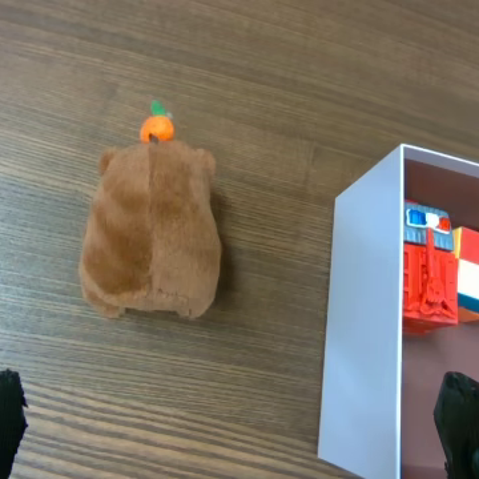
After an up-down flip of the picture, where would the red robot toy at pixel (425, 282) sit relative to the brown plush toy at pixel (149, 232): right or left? right
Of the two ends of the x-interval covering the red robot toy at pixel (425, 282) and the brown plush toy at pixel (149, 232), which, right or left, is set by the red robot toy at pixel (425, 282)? right
